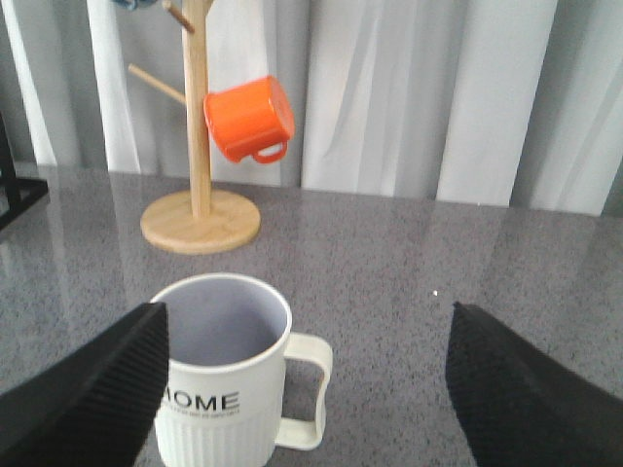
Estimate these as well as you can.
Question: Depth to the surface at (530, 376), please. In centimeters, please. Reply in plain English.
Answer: From where the picture was taken, the surface at (530, 376) is about 8.0 centimeters away.

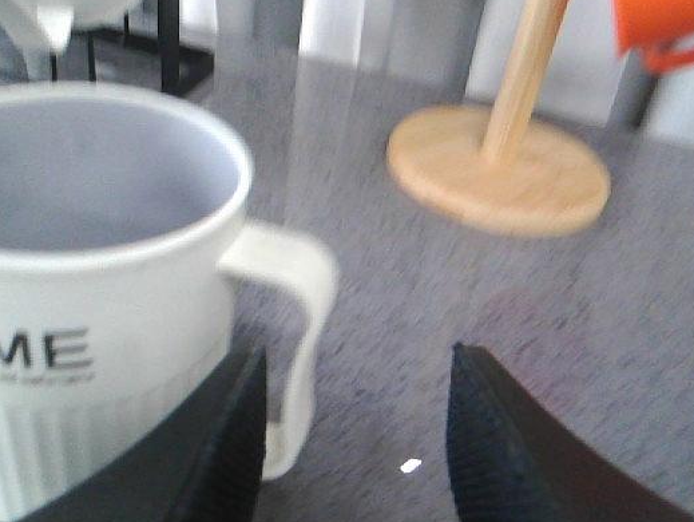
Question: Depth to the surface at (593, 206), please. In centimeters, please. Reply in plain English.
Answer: From where the picture was taken, the surface at (593, 206) is about 36.2 centimeters away.

